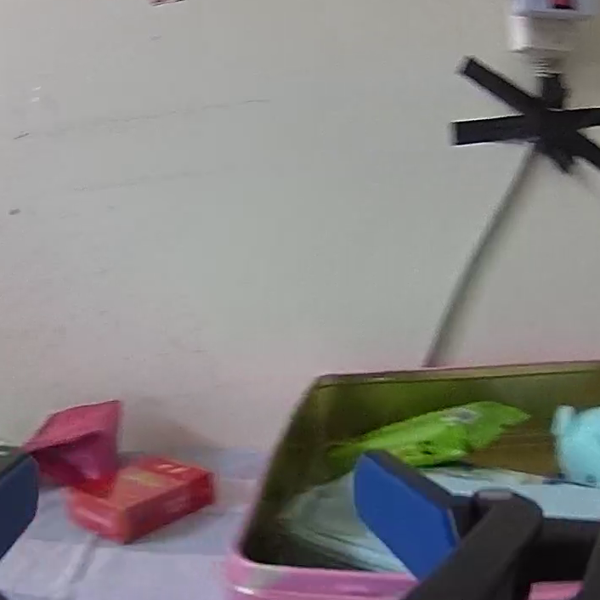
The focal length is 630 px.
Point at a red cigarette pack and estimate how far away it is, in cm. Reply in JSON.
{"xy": [148, 494], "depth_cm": 39.7}
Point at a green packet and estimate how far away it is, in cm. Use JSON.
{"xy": [436, 436], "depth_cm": 36.3}
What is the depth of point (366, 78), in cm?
47.2
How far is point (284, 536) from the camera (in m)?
0.291
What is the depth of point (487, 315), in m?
0.484
